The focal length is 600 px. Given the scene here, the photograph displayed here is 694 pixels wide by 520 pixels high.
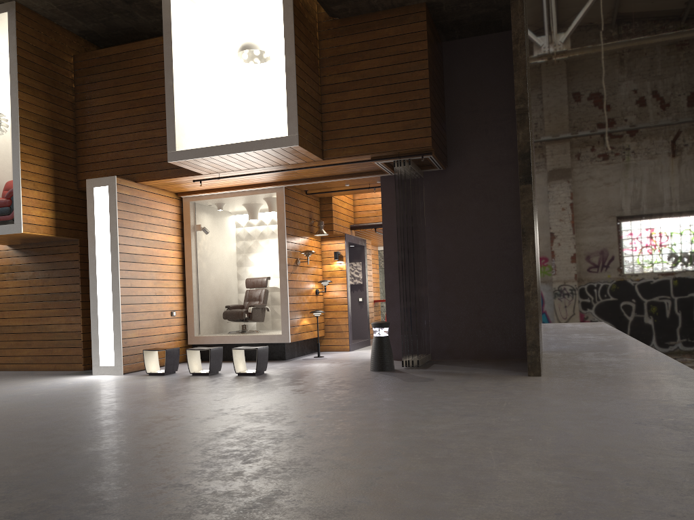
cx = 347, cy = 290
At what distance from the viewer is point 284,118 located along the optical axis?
9.79 meters

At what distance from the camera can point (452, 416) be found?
507cm

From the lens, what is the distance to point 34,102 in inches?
368

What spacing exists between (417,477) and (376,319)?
44.7 feet

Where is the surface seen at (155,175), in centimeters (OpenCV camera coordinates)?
(-308, -185, 964)

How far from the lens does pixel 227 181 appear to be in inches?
391

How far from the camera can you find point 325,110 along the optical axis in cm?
873

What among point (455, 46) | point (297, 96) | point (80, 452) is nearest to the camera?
point (80, 452)

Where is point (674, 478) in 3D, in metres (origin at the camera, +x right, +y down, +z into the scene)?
(1.73, 1.00, 3.18)

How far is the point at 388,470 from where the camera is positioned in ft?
11.6

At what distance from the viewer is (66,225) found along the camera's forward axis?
986cm

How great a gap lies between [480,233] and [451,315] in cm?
136

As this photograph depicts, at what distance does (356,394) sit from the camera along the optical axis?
643cm

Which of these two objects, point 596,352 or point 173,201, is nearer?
point 596,352

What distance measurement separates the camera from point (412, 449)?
13.1ft

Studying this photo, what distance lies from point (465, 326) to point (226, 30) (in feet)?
20.5

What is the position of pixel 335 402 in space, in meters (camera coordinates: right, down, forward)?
(-0.11, 1.12, 5.97)

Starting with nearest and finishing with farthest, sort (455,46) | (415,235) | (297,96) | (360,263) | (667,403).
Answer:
1. (667,403)
2. (297,96)
3. (415,235)
4. (455,46)
5. (360,263)

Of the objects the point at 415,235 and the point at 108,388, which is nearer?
the point at 108,388

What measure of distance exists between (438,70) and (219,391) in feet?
18.9

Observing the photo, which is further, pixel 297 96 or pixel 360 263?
pixel 360 263

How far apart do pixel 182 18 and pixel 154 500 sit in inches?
302

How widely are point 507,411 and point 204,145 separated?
6.25m
